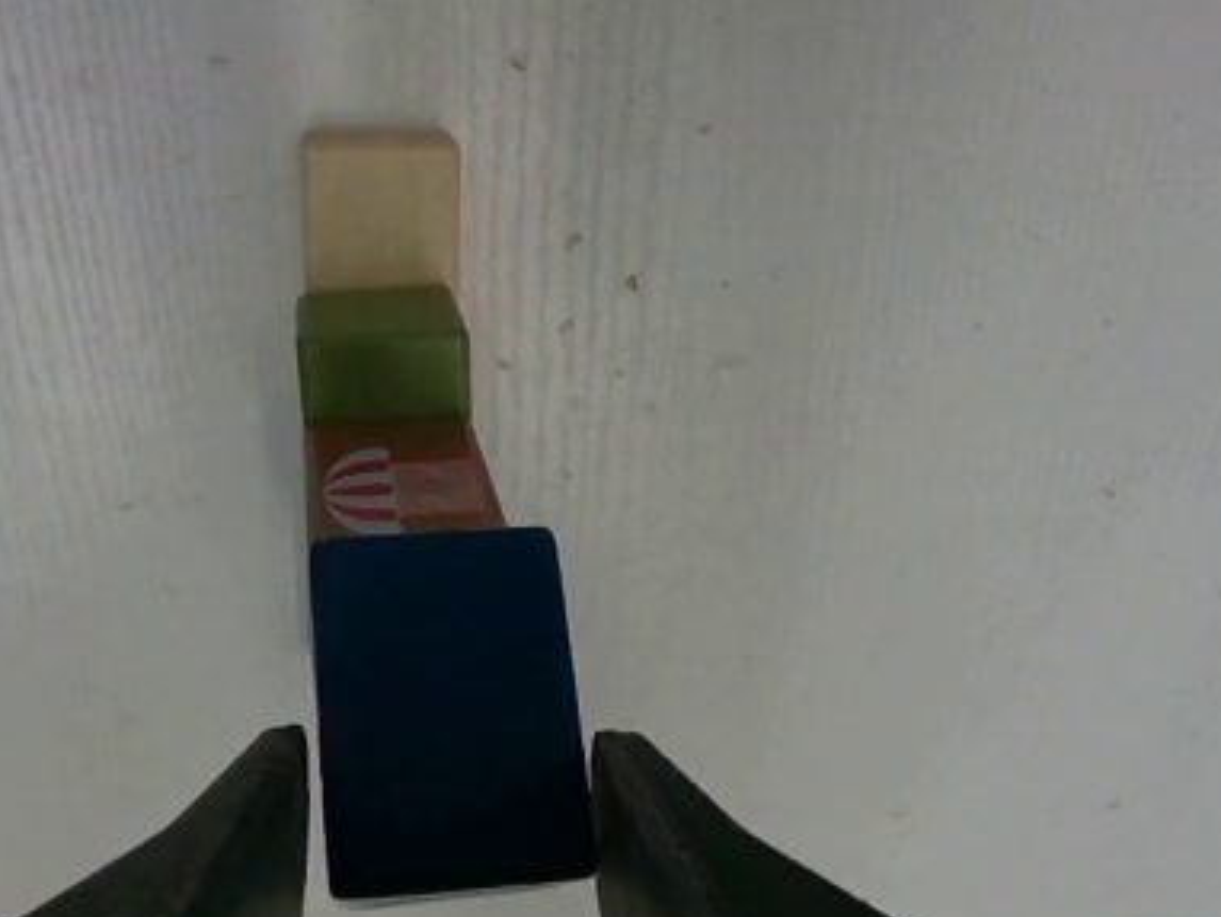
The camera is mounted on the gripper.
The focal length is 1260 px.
relative to the camera, is the tan block at pixel <381, 199> farther or closer than the dark blue block at pixel <445, 707>?
Options: closer | farther
farther
Is the tan block at pixel <381, 199> wider than a width of 2 in?
Options: No | Yes
No
To be placed on the dark blue block at pixel <445, 707>, does the reddish brown block at pixel <394, 471> have to go down or up in the frame?
Options: down | up
down
Tell me whether the dark blue block at pixel <445, 707> has to head closer to the camera or farther from the camera to reach the olive green block at pixel <381, 353>.
Options: farther | closer
farther
To reach the olive green block at pixel <381, 353>, which vertical direction in the picture must the dark blue block at pixel <445, 707> travel?
Options: up | down
up
Can you tell me if the olive green block at pixel <381, 353> is too wide for a gripper that opens to 0.7 in?
Options: No | Yes
Yes
